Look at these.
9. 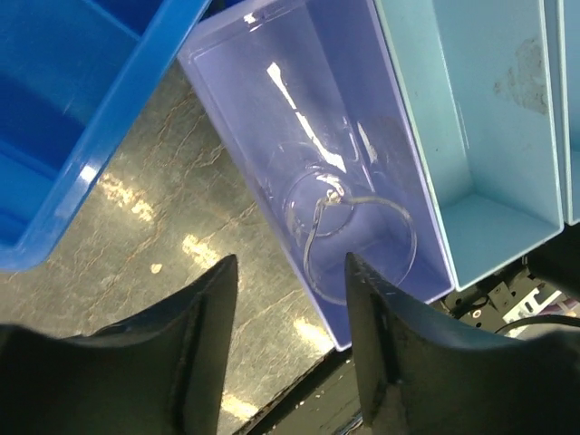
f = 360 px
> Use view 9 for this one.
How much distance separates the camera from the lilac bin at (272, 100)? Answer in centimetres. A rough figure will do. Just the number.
20
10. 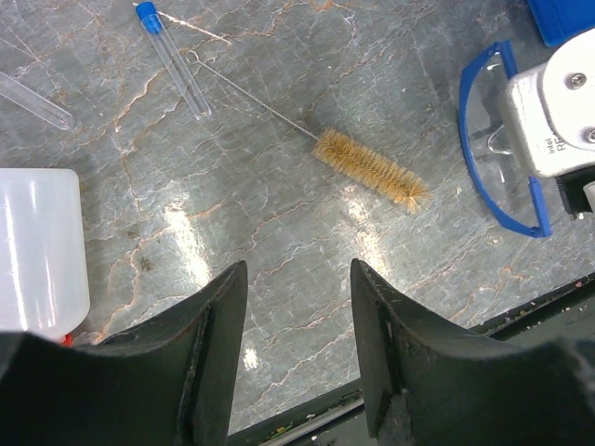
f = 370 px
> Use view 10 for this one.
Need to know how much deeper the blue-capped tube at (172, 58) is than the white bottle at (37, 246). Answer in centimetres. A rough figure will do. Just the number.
4
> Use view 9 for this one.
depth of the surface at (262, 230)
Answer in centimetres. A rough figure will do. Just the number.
23
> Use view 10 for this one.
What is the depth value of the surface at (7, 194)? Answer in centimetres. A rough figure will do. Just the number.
20
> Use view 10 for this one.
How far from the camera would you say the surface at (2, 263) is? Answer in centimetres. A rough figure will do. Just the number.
21
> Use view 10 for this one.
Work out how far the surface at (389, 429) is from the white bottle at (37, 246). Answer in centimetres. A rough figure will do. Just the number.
23
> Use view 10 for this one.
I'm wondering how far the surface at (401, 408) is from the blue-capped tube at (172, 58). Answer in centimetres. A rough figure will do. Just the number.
27
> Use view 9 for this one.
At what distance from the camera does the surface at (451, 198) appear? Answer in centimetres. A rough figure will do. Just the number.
26
